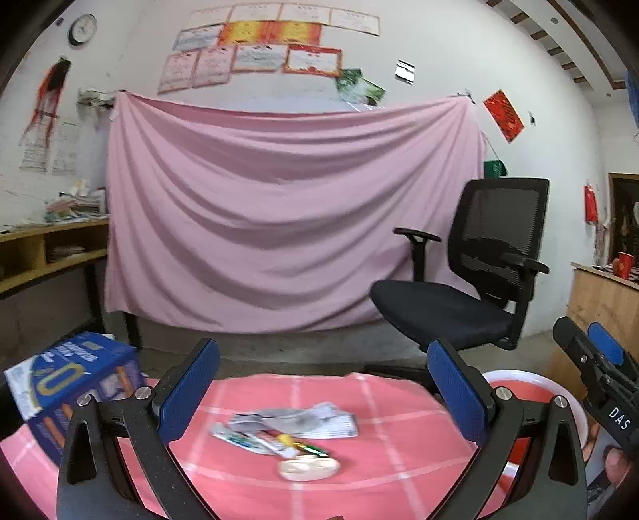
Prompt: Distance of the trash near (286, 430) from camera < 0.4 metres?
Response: Yes

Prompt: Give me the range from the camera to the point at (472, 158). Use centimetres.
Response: About 101 centimetres

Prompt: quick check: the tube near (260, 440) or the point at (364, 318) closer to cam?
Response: The tube near (260, 440)

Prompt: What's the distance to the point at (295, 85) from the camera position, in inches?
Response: About 36 inches

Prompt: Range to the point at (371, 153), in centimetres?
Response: About 98 centimetres

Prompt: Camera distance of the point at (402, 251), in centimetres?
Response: About 104 centimetres

